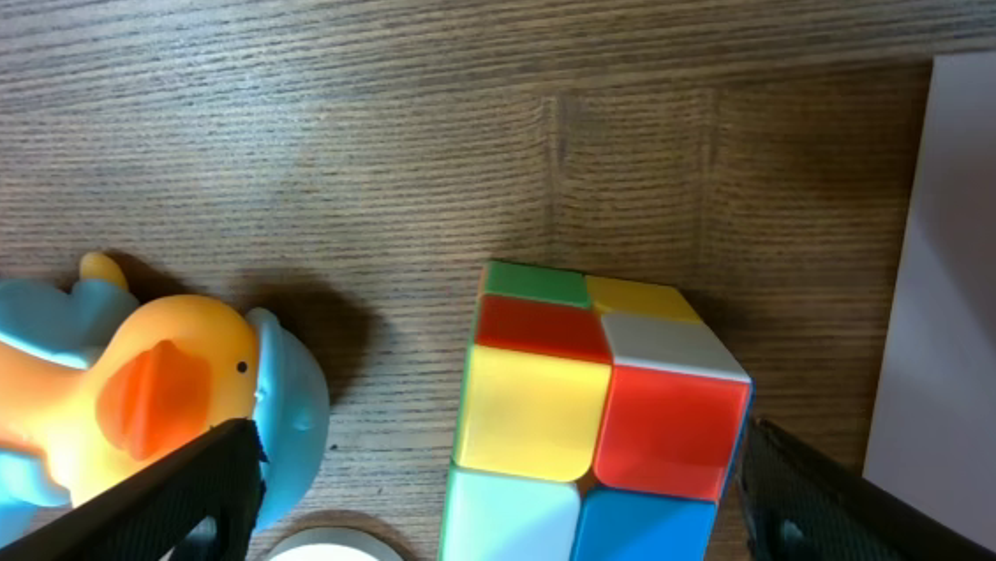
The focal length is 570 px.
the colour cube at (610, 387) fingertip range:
2 cm
